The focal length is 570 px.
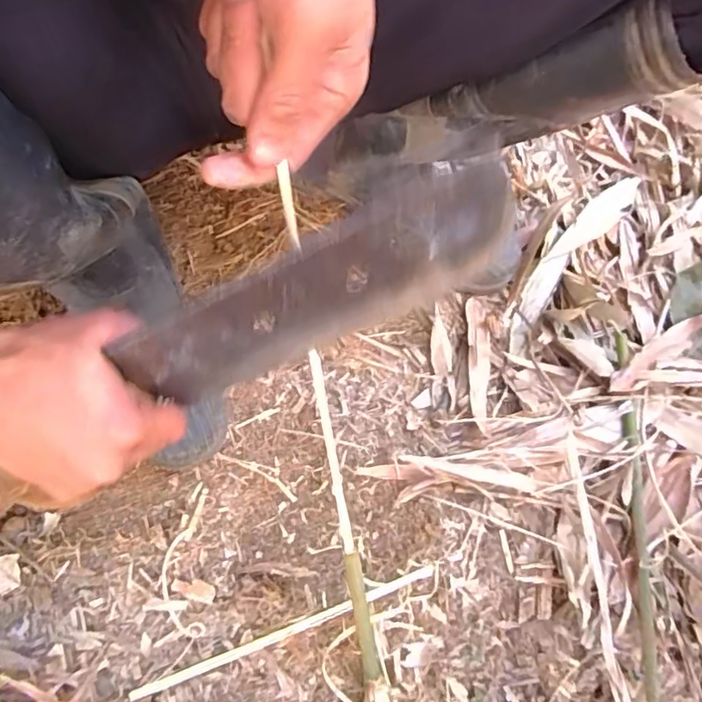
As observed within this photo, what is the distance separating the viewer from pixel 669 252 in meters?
0.675

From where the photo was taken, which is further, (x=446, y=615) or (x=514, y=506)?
(x=514, y=506)

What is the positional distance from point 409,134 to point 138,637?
0.448 m

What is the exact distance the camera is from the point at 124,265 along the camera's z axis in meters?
0.406

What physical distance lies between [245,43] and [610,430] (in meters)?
0.443

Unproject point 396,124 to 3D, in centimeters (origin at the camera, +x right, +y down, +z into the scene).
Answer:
(3.6, -18.5, 47.6)

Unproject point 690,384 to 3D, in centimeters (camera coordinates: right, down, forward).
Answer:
(32.1, 3.3, 55.8)

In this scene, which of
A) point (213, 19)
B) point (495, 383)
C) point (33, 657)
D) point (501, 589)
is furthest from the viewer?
point (495, 383)

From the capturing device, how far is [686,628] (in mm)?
470

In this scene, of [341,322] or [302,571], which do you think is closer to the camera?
[341,322]

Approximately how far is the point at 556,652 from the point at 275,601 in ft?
0.729

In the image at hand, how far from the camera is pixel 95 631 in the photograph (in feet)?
1.356

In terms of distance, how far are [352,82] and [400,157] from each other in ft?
0.737

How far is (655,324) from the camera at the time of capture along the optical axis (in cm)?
61.5

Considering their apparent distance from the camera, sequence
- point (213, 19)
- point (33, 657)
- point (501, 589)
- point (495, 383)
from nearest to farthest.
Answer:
point (213, 19) → point (33, 657) → point (501, 589) → point (495, 383)

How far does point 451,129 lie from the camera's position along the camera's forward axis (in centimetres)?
47.0

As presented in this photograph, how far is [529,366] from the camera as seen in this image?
0.565 meters

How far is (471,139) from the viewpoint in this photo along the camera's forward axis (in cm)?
47.4

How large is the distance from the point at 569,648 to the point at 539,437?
6.66 inches

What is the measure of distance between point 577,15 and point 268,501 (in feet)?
1.281

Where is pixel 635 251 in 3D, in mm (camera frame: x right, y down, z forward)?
(323, -112, 672)

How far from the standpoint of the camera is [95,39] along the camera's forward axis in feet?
0.857

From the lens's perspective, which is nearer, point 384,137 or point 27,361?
point 27,361
